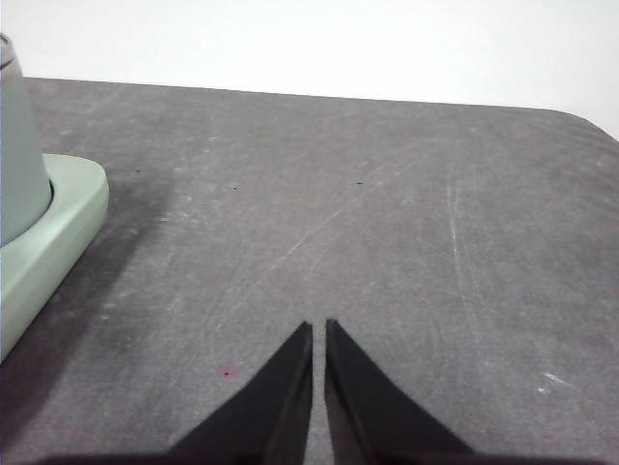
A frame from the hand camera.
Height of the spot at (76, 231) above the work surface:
4.4 centimeters
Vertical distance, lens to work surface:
20.7 centimeters
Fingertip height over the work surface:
11.4 centimeters
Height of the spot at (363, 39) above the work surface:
8.3 centimeters
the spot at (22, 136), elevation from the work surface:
10.3 centimeters
